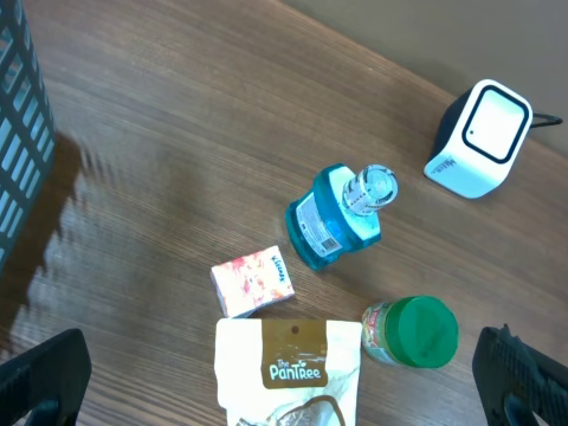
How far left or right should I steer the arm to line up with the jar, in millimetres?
Right: 116 mm.

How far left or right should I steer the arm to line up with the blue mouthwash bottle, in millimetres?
Right: 41 mm.

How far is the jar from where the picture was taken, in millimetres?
Roughly 351 mm.

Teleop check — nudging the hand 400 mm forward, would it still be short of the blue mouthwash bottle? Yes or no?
No.

